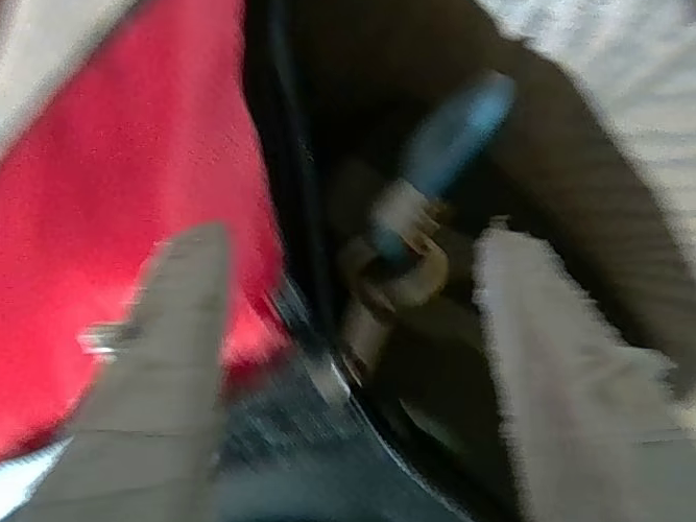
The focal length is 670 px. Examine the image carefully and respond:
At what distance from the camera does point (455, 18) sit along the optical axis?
270 mm

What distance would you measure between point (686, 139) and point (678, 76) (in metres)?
0.026

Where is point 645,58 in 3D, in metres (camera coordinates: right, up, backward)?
(0.108, 0.074, -0.257)

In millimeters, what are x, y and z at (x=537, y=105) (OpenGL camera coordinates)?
(76, 62, -280)

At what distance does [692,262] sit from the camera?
0.978ft

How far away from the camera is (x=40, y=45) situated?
1.067ft

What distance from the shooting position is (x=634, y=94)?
26.5 centimetres

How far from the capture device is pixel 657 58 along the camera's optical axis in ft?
0.839

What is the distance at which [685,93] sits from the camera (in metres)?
0.259

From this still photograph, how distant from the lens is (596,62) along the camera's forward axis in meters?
0.263

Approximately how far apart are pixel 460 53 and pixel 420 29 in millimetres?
19

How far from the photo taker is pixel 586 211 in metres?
0.301

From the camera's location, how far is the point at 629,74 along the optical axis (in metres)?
0.262

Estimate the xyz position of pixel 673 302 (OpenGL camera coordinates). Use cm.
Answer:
(14.6, -1.9, -31.3)
